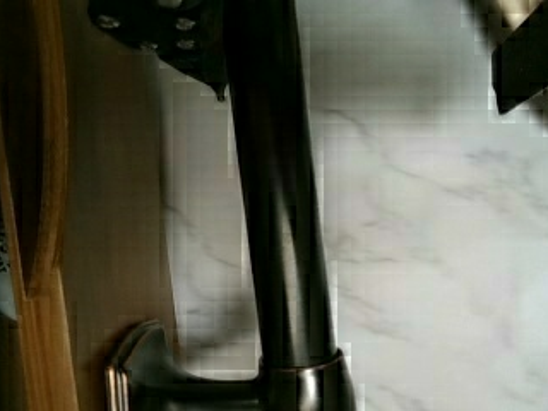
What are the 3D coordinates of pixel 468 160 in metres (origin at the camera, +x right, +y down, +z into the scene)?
(0.080, -0.019, 0.222)

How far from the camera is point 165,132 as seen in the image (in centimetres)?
23.0

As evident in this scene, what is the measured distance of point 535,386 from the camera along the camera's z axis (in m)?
0.23

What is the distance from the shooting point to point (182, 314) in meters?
0.23

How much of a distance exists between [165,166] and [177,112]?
0.02 metres

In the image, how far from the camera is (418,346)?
227mm

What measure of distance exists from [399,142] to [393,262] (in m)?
0.05

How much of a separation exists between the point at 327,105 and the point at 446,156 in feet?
0.18

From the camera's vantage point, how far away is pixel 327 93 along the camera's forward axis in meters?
0.22

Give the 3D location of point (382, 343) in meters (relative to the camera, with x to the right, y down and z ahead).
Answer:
(0.046, 0.059, 0.228)

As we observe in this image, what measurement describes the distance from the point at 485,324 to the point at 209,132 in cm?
14.2

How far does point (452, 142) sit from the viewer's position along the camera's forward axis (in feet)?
0.73

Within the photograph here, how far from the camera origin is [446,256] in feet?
0.74

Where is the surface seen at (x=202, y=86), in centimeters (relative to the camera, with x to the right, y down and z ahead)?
(-3.1, -5.1, 22.7)

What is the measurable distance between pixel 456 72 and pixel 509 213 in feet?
0.20

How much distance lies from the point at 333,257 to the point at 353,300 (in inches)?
0.80

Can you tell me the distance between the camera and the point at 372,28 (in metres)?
0.22

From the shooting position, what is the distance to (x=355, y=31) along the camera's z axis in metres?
0.22
